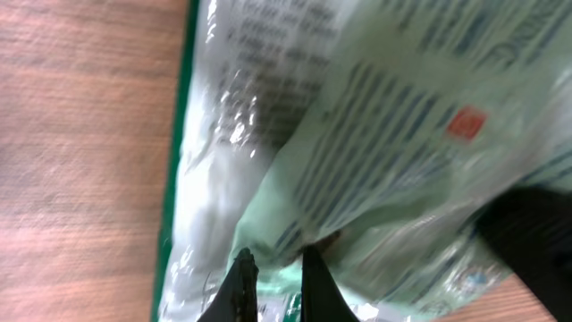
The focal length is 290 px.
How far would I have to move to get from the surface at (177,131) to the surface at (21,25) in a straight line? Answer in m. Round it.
0.04 metres.
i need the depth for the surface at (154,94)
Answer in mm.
75 millimetres.
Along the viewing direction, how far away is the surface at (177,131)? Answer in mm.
81 millimetres.
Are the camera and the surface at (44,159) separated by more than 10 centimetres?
No.
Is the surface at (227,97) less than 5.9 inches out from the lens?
Yes.
